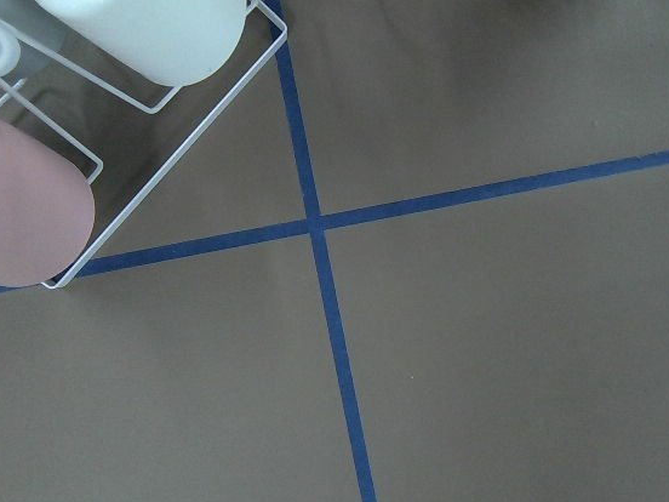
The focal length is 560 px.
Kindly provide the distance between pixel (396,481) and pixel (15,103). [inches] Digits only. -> 14
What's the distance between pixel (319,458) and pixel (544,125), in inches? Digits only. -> 11
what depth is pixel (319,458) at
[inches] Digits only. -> 15
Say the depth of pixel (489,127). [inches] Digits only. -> 15
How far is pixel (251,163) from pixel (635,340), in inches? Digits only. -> 12
